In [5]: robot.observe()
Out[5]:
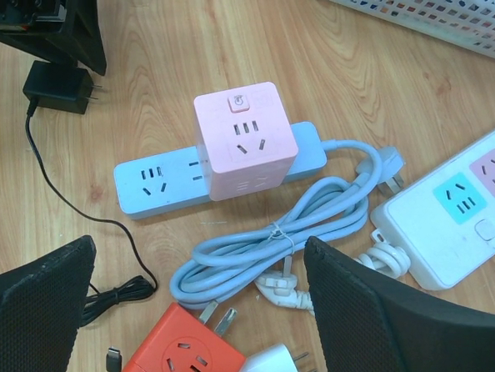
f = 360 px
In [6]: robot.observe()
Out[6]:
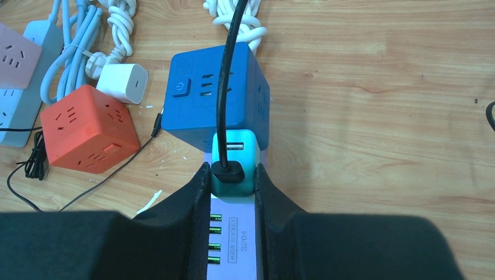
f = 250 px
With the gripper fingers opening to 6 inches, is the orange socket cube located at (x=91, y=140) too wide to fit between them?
no
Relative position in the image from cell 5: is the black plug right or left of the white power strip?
left
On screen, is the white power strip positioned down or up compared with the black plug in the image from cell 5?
down
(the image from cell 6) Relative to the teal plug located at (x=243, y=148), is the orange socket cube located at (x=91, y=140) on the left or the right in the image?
left
